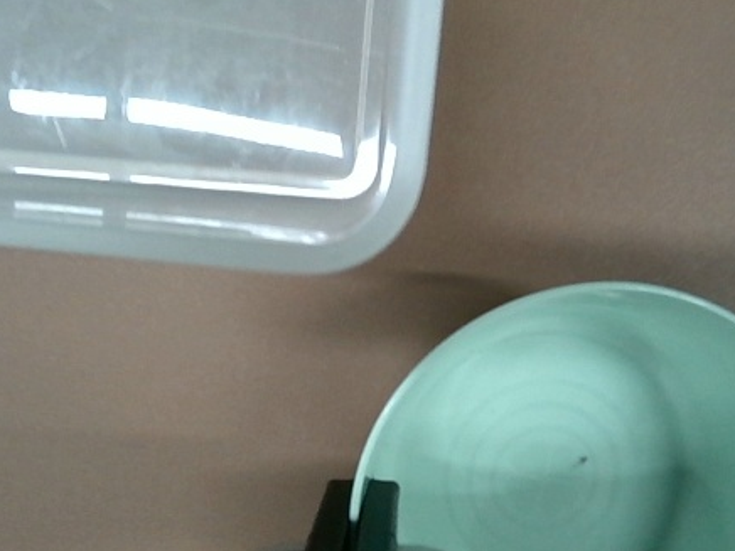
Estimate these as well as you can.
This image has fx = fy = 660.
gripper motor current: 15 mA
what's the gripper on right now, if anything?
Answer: The rim of the green bowl.
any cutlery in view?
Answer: No, none visible.
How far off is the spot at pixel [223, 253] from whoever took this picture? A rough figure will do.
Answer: around 188 millimeters
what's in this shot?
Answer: A pale green bowl and a translucent plastic container or lid sit on a plain brown surface, with dark gripper jaws at the bottom edge.
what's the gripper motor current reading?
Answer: The gripper motor current is 15 mA.
